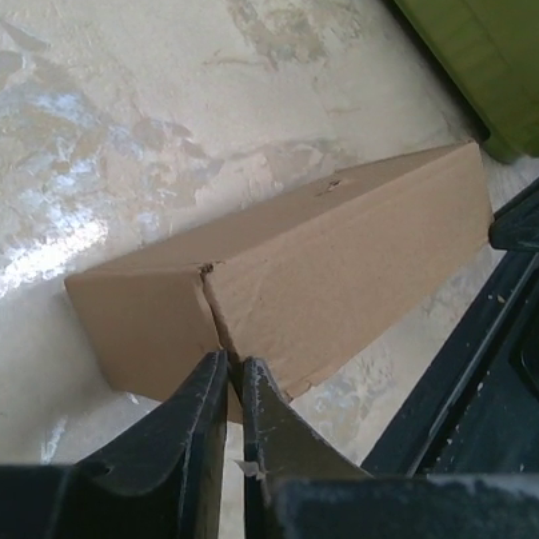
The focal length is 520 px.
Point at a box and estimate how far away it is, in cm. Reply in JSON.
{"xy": [291, 282], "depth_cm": 16.4}
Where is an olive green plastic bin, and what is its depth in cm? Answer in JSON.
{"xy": [535, 35], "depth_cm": 38.0}
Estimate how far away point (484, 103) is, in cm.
44.1
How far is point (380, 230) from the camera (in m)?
0.196
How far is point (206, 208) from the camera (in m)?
0.274
